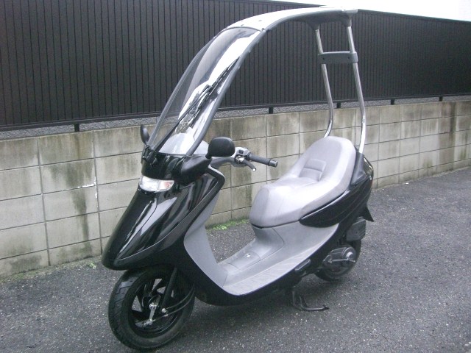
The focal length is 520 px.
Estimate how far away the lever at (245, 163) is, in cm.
239.1
